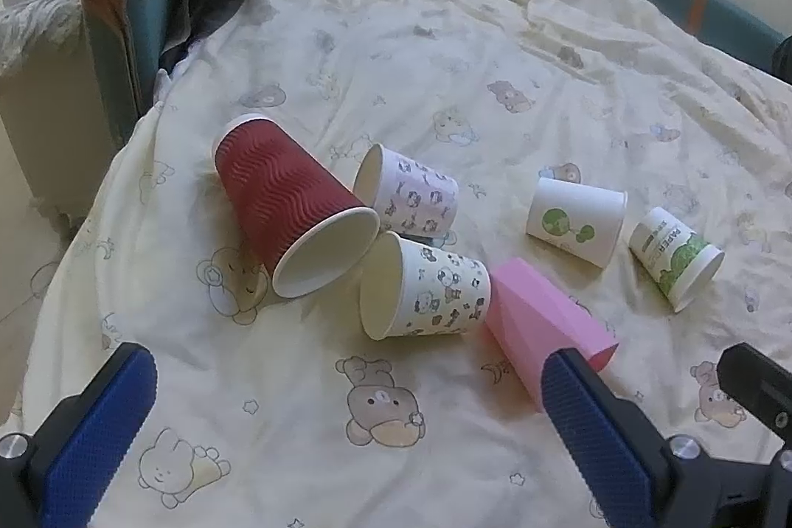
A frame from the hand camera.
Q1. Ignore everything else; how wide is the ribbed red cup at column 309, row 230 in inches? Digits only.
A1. 2.9

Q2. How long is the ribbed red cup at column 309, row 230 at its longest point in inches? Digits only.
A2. 5.3

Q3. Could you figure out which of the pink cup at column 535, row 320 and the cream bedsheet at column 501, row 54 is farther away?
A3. cream bedsheet

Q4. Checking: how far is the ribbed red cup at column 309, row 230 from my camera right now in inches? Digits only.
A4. 10.8

